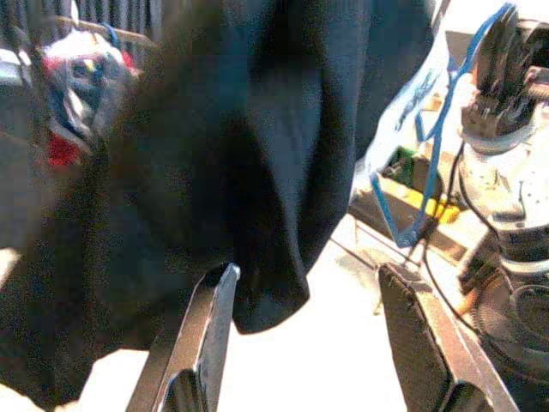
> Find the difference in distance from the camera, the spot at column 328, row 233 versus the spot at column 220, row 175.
roughly 23 mm
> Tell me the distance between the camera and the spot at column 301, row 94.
roughly 100 mm
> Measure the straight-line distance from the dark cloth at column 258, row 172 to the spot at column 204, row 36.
roughly 39 mm
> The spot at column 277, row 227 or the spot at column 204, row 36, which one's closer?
the spot at column 204, row 36
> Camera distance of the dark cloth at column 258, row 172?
roughly 104 mm
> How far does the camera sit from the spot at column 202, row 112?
roughly 95 mm
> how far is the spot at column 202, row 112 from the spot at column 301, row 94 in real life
roughly 29 mm
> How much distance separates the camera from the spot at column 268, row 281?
roughly 123 mm
